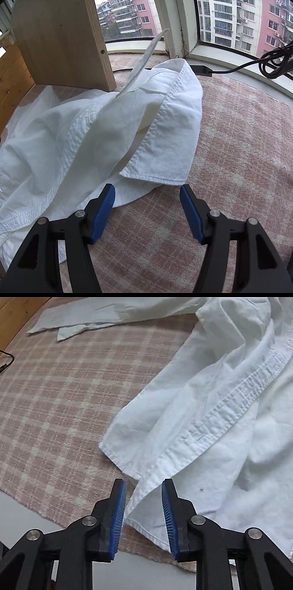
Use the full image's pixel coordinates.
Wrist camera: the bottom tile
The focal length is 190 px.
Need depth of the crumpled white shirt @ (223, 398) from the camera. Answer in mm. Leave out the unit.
160
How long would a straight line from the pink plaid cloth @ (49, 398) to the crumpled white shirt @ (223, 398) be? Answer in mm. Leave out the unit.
256
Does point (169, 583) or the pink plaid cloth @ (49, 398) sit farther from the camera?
pink plaid cloth @ (49, 398)
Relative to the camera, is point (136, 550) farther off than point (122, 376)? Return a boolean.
false
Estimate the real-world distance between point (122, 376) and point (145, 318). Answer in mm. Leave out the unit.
156
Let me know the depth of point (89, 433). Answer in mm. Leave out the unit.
237
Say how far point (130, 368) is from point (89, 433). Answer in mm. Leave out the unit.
115
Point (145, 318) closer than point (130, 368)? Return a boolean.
false
